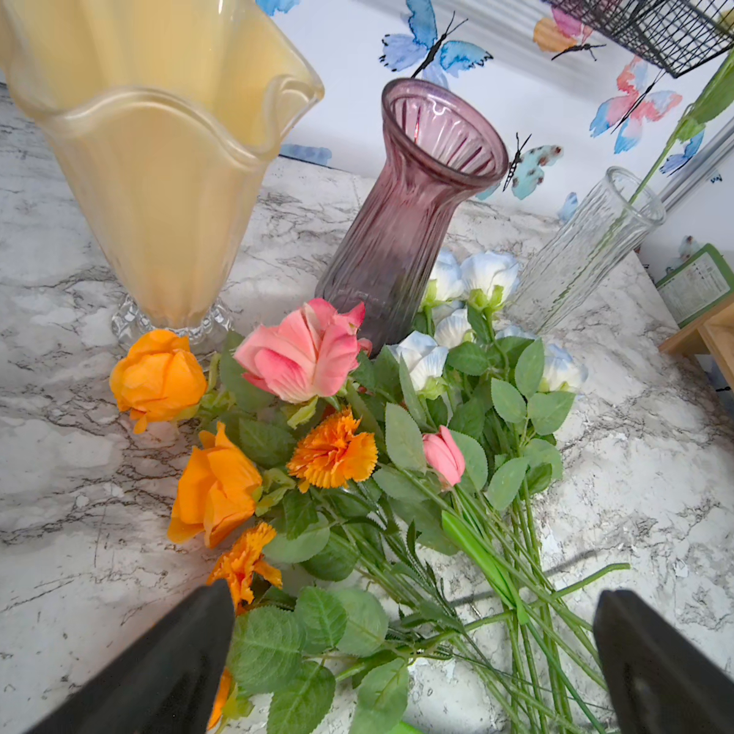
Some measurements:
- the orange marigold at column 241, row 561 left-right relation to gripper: left
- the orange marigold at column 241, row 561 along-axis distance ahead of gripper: 11.3 centimetres
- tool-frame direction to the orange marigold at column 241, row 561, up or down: down
